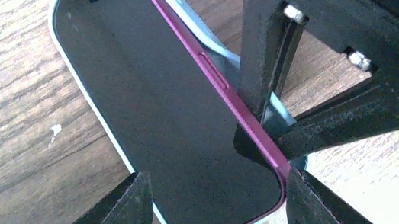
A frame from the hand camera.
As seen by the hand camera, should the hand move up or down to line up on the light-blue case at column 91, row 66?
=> Up
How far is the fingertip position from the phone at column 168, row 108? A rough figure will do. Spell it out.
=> Five centimetres
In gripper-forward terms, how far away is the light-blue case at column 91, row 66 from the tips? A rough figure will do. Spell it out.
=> Seven centimetres
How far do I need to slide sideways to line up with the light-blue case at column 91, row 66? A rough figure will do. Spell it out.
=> Seven centimetres to the left
